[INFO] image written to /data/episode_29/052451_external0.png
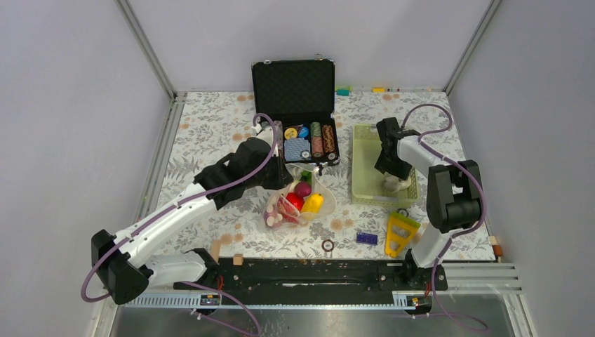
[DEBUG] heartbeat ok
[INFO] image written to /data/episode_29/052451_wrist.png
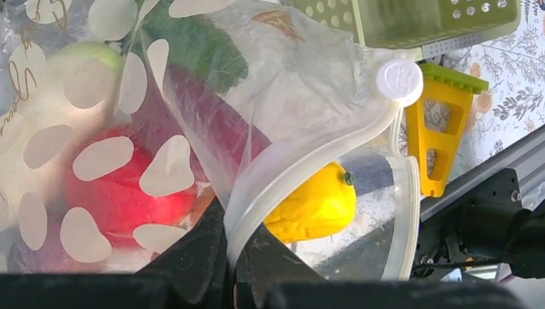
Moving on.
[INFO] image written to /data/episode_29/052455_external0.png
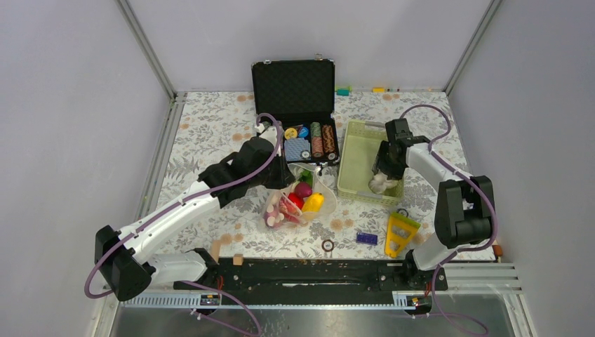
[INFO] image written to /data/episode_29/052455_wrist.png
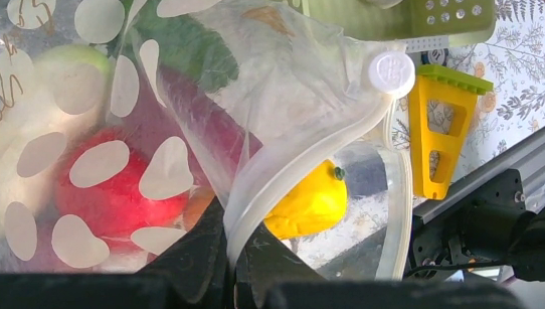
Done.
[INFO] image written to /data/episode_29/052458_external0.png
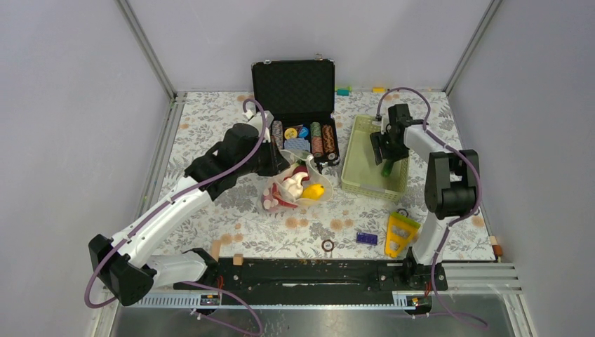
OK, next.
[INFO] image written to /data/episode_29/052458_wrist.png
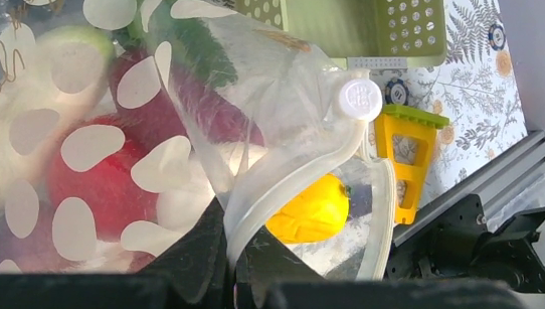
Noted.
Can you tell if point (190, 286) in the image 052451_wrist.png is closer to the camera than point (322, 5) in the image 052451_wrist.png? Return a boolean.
true
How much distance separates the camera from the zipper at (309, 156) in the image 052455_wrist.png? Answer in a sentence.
Relative to the camera, the zipper at (309, 156) in the image 052455_wrist.png sits at a depth of 11.2 cm.
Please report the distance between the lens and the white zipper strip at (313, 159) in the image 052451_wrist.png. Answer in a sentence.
The distance between the lens and the white zipper strip at (313, 159) in the image 052451_wrist.png is 11.5 cm.
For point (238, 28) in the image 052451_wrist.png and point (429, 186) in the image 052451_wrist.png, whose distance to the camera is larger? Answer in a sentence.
Looking at point (238, 28) in the image 052451_wrist.png and point (429, 186) in the image 052451_wrist.png, the one further back is point (429, 186) in the image 052451_wrist.png.
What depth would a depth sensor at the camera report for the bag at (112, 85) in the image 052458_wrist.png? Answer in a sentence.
The image puts the bag at (112, 85) in the image 052458_wrist.png at a depth of 20.4 cm.
